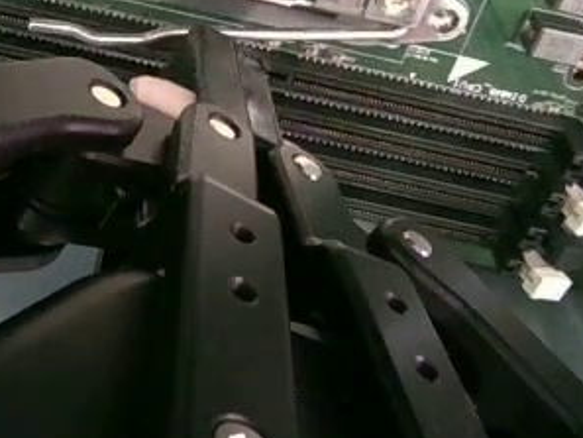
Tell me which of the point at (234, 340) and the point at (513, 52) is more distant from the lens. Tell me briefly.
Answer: That would be the point at (513, 52).
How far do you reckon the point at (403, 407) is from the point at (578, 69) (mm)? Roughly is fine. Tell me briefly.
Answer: Approximately 113 mm.
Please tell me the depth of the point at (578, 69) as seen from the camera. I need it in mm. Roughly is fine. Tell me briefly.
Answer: The point at (578, 69) sits about 172 mm away.
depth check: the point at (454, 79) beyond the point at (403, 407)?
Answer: yes
